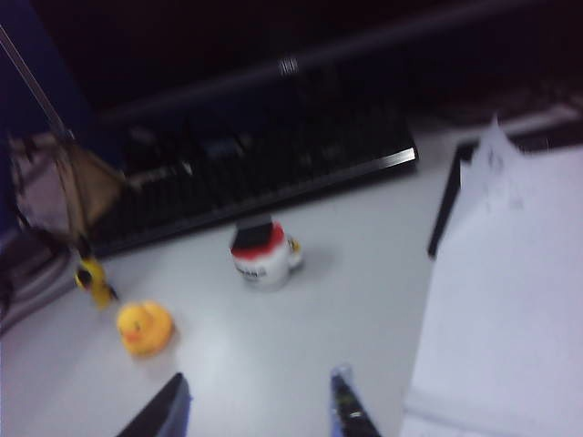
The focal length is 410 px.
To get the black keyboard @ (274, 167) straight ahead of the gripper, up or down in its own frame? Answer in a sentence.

Shift down.

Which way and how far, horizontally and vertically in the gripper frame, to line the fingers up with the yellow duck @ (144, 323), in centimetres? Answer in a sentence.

It's 12.5 centimetres to the left and 18.2 centimetres down in the gripper's frame.

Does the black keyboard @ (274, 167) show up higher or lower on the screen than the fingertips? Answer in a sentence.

In the camera image, the black keyboard @ (274, 167) appears higher than the fingertips.

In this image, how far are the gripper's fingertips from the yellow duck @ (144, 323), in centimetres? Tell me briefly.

Looks like 29.2 centimetres.

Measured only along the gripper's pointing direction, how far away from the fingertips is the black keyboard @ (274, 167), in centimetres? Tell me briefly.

About 41.2 centimetres.

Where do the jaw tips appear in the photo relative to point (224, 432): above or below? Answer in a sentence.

In the photo, the jaw tips are above point (224, 432).

